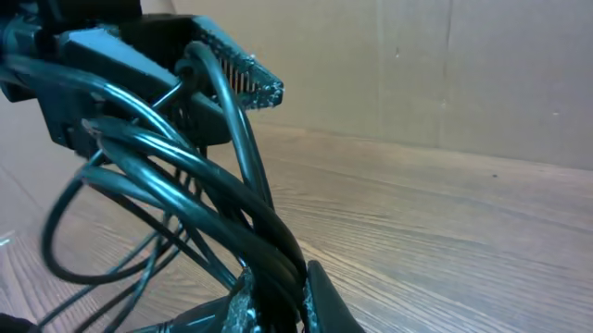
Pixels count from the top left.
### Depth of the surface at 111,212 from the viewer? Measure in millimetres. Leave out the unit.
777

### Which sits further from the lens, the surface at 117,152 or the surface at 459,15?
surface at 459,15

### How far off is the surface at 111,212 from the surface at 561,74? Measure in millimetres. Leave out the unit.
1015

